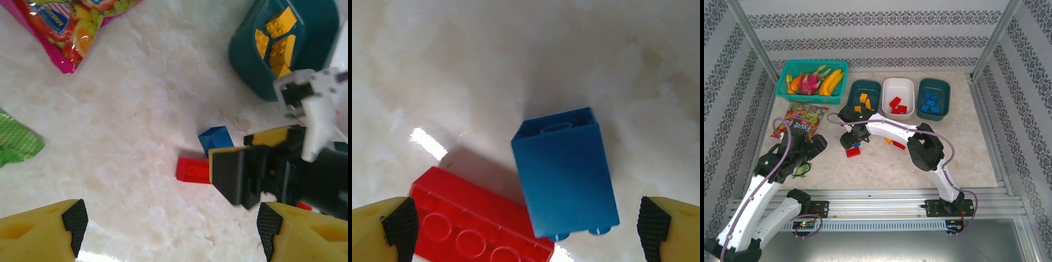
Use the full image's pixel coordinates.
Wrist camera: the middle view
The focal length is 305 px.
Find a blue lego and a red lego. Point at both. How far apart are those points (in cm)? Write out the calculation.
Blue lego: pixel (565, 172), depth ≈ 10.7 cm
Red lego: pixel (481, 234), depth ≈ 12.5 cm
Difference in the image plane ≈ 4.4 cm
Depth difference = 12.5 - 10.7 = 1.8 cm
Straight-line distance = √(difference in the image plane² + depth difference²) = √(4.4² + 1.8²) = 4.8 cm
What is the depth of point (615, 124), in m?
0.134
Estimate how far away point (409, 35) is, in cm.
13.9
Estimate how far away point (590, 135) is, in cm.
10.4
